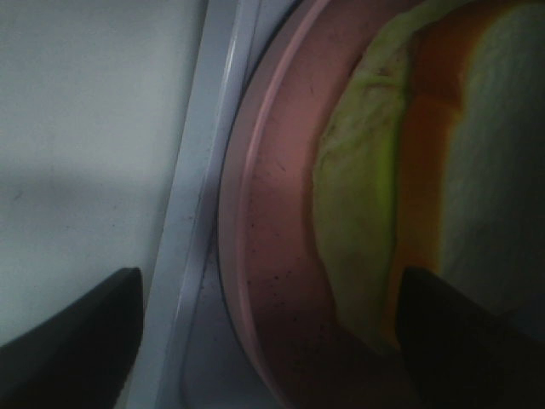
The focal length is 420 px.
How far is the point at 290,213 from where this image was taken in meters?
0.171

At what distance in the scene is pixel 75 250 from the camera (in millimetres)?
186

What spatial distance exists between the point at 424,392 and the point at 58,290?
0.500 ft

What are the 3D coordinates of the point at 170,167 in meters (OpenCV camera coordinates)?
(-0.048, -0.010, 0.200)

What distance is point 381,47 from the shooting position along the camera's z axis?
0.169m

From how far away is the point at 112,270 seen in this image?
0.641ft

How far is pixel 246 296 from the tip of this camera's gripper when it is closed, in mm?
12

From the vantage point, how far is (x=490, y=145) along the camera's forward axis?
168 mm

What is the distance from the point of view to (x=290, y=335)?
182mm

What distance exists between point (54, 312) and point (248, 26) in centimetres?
14.5

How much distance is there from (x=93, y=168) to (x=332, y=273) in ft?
0.364

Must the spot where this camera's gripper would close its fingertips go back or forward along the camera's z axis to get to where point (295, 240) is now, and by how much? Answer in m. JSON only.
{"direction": "forward", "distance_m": 0.054}

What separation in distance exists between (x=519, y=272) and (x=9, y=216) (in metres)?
0.214

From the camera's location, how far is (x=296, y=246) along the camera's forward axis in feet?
0.576

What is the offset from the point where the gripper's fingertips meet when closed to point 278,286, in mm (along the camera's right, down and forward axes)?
(2, 9, 56)

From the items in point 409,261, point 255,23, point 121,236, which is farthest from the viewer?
point 121,236

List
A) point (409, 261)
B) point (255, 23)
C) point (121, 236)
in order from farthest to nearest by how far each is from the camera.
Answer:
1. point (121, 236)
2. point (409, 261)
3. point (255, 23)

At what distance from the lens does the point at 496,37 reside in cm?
15.6

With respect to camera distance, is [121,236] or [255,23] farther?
[121,236]

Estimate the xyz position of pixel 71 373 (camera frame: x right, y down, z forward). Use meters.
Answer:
(-0.037, 0.034, 0.079)

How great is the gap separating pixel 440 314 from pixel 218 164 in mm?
94

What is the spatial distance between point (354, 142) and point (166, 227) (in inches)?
3.36

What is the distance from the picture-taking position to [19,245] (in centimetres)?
17.4

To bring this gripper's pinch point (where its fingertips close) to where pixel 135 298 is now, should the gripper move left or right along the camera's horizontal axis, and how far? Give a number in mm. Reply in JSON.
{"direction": "left", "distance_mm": 36}

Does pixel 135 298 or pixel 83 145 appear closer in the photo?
pixel 135 298

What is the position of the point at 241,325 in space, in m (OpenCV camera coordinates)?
(-0.010, 0.043, 0.134)

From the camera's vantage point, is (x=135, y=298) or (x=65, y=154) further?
(x=65, y=154)
